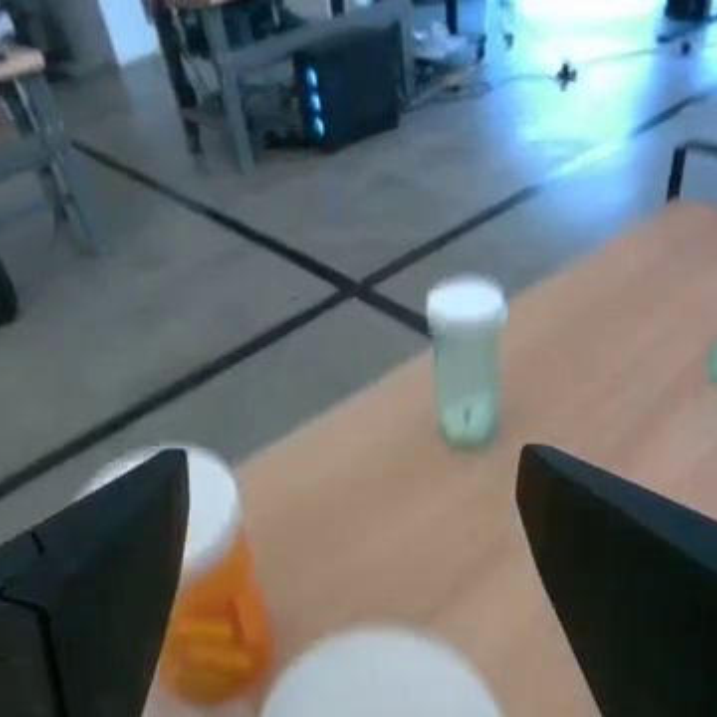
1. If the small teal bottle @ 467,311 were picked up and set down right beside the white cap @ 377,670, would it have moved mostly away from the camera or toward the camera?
toward the camera
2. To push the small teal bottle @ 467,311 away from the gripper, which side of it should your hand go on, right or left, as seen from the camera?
left
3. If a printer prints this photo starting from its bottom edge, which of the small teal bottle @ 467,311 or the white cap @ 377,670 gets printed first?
the white cap
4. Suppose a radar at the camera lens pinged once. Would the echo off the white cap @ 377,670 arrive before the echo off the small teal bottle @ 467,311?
yes
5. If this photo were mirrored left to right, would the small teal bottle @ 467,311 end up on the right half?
no
